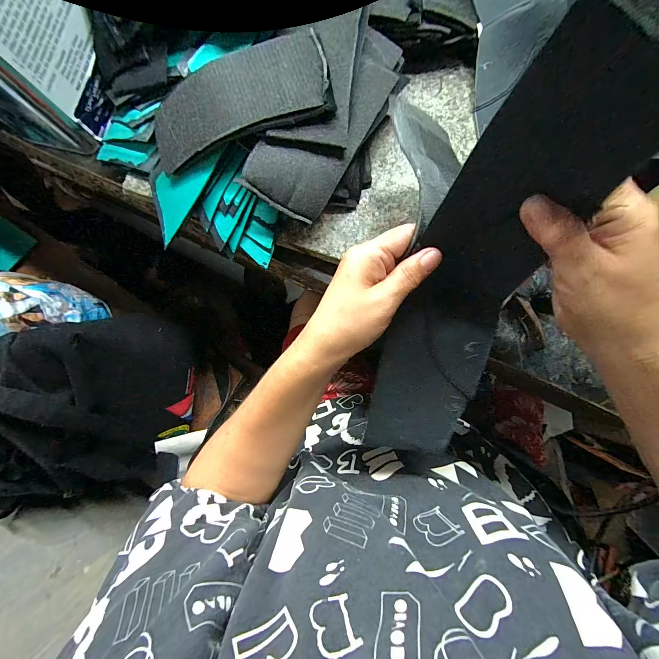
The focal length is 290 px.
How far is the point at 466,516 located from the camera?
23.2cm

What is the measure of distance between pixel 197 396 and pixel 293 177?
430 millimetres

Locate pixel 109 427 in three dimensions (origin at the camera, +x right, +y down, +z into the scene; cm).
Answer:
(-32.4, 14.4, 42.6)

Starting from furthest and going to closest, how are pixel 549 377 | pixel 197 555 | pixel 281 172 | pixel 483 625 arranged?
1. pixel 549 377
2. pixel 281 172
3. pixel 197 555
4. pixel 483 625

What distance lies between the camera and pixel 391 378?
25.1 cm

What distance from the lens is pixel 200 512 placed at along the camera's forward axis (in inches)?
8.89

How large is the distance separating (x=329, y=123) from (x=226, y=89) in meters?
0.098

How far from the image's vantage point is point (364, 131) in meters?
0.277

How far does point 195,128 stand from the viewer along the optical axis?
0.898 ft

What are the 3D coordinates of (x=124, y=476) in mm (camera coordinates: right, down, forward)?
(-327, 234, 461)

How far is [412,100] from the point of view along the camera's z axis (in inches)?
12.98

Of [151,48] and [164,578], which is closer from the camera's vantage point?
[164,578]

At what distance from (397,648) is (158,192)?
0.415 meters

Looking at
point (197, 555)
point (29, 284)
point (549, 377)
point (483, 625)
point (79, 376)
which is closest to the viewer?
point (483, 625)

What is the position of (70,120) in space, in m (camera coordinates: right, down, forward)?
(-0.283, -0.228, 0.316)

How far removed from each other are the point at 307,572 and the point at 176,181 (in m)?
0.359

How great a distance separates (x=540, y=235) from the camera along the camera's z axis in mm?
171

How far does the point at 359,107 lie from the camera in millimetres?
277

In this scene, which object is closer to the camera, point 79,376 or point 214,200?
point 214,200

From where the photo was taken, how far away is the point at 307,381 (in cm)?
22.2

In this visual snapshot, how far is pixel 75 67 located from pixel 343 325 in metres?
0.401

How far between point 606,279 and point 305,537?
0.816ft

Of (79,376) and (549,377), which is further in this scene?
(79,376)
